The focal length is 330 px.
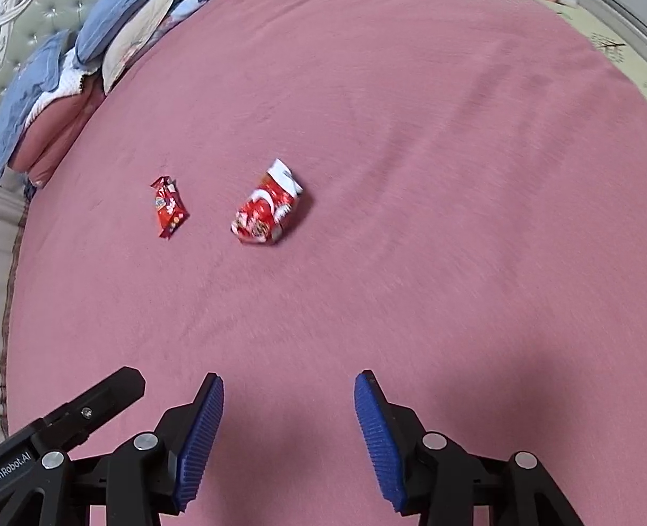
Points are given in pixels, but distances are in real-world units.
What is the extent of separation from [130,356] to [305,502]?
0.316 metres

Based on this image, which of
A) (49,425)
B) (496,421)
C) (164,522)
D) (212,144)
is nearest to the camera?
(49,425)

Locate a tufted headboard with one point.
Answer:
(41, 10)

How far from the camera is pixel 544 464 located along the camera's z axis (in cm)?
16.0

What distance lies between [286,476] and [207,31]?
927 millimetres

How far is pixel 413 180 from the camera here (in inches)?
10.86

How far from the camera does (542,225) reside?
8.49 inches

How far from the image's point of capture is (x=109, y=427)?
1.223ft

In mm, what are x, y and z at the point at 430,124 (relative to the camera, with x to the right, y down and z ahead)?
(105, -135, 285)

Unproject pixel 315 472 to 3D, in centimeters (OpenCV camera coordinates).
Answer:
(-0.3, 17.4, 23.4)

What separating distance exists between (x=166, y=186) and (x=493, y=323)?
447 mm

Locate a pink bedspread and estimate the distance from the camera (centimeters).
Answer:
(449, 153), 26.7 centimeters

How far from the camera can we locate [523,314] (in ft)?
0.672

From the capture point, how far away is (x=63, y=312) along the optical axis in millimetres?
559

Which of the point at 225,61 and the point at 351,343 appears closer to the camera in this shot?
the point at 351,343

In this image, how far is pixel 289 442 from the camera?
252 mm

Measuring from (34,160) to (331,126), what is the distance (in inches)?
59.00

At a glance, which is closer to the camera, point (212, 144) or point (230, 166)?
point (230, 166)

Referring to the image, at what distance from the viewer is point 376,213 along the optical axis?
283 millimetres

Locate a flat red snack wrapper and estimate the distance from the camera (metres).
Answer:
(169,206), 0.409 metres
